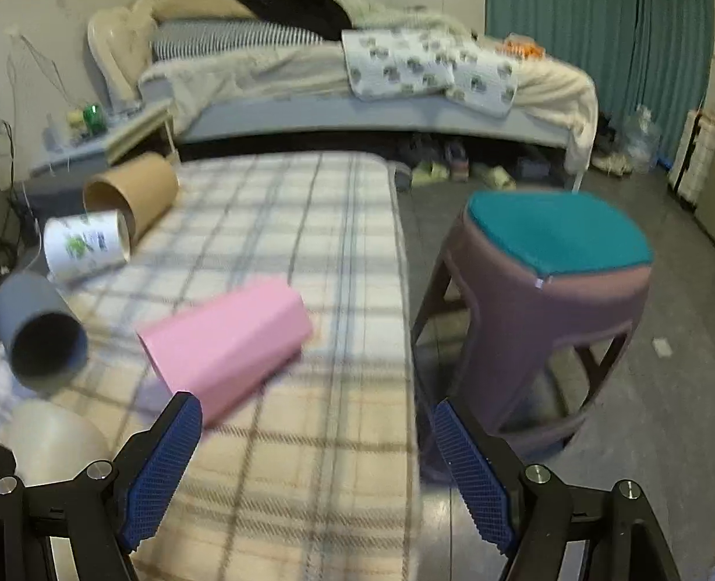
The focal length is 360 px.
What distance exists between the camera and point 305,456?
18.5 centimetres

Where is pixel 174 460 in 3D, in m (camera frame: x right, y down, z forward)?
(-0.050, 0.047, 0.082)

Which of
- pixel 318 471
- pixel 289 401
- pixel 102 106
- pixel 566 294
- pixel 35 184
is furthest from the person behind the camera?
pixel 102 106

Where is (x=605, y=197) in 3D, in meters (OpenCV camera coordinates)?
(1.326, -0.493, 1.522)

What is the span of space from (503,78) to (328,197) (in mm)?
1193

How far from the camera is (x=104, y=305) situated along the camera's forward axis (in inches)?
10.64

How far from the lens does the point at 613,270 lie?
1.261 ft

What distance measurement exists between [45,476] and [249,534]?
0.11 m

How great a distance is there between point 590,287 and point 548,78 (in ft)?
4.04

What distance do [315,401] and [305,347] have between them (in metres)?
0.04

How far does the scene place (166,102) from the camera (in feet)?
3.67

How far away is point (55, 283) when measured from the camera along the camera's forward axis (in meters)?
0.29

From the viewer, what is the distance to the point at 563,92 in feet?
3.70

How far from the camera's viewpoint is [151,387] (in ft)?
0.70

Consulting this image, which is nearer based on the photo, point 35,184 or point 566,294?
point 566,294

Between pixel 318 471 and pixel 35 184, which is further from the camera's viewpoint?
pixel 35 184

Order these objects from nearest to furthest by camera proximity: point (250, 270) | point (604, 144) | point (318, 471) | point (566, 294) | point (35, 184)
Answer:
point (318, 471)
point (250, 270)
point (566, 294)
point (35, 184)
point (604, 144)

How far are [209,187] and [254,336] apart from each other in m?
0.31

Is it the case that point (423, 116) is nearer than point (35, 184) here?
No

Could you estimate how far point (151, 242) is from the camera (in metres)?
0.34

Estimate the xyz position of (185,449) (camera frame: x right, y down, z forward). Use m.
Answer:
(-0.050, 0.047, 0.090)

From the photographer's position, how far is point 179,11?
3.867 feet

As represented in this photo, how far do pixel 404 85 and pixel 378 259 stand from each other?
3.780 feet
